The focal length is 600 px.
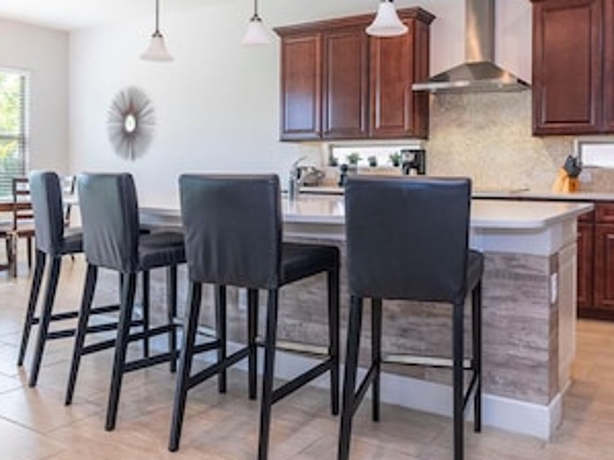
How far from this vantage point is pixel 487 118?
482 cm

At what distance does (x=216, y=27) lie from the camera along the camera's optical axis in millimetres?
6501

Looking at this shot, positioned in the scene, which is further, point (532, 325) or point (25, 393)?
point (25, 393)

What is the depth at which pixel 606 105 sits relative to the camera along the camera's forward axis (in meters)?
4.00

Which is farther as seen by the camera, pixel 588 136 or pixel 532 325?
pixel 588 136

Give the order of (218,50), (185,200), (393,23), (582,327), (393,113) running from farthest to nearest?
(218,50) → (393,113) → (582,327) → (393,23) → (185,200)

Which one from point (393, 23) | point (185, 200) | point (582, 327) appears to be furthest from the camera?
point (582, 327)

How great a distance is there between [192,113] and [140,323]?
153 inches

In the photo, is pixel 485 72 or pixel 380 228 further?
pixel 485 72

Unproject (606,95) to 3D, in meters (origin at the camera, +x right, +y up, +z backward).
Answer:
(2.13, 0.95, -4.00)

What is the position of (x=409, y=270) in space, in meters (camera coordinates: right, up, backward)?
(0.34, -0.13, -1.97)

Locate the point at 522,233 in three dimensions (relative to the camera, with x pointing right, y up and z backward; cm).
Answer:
(85, -1, -230)

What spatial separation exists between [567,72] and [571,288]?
2.13 metres

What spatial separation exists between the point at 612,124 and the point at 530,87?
0.72 metres

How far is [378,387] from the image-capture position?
266 cm

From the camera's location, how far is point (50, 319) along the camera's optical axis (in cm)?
317

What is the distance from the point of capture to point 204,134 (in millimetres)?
6728

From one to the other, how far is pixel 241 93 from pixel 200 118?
0.64 metres

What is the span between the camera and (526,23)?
4.53 metres

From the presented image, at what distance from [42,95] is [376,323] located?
681 cm

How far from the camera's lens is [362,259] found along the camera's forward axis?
2039 mm

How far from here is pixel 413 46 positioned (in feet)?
15.8

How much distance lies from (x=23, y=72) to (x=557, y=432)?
7.34 metres
